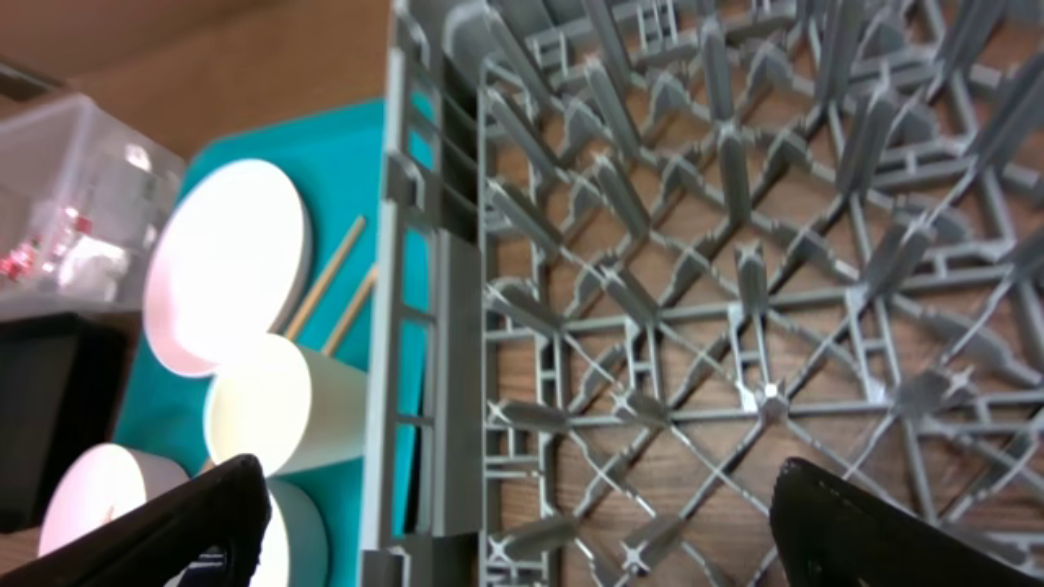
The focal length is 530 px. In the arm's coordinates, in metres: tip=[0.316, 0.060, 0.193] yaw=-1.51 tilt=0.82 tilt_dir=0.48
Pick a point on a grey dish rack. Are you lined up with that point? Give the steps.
Grey dish rack: pixel (468, 105)
Spot straight below the gripper: (671, 467)
Offset right in the image ≈ -0.115 m
Offset up in the image ≈ 0.235 m
Image right, in the arm's axes = (cos(yaw), sin(yaw)) = (cos(-1.51), sin(-1.51)) = (0.061, -0.998)
Image up, in the arm's axes = (-sin(yaw), cos(yaw)) = (0.998, 0.061)
Move = offset right × image right + offset up × image up = -0.115 × (0.061, -0.998) + 0.235 × (0.998, 0.061) = (0.228, 0.129) m
Goal = tip + move = (0.316, 0.060) + (0.228, 0.129) = (0.544, 0.189) m
Distance to move = √(0.228² + 0.129²) = 0.262 m
Lined up (within 0.02 m)? 0.262 ≥ 0.02, so no
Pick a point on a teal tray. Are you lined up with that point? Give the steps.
Teal tray: pixel (323, 145)
Spot straight below the gripper: (671, 467)
Offset right in the image ≈ -0.273 m
Offset up in the image ≈ 0.258 m
Image right, in the arm's axes = (cos(yaw), sin(yaw)) = (cos(-1.51), sin(-1.51)) = (0.061, -0.998)
Image up, in the arm's axes = (-sin(yaw), cos(yaw)) = (0.998, 0.061)
Move = offset right × image right + offset up × image up = -0.273 × (0.061, -0.998) + 0.258 × (0.998, 0.061) = (0.241, 0.288) m
Goal = tip + move = (0.316, 0.060) + (0.241, 0.288) = (0.557, 0.348) m
Distance to move = √(0.241² + 0.288²) = 0.376 m
Lined up (within 0.02 m)? 0.376 ≥ 0.02, so no
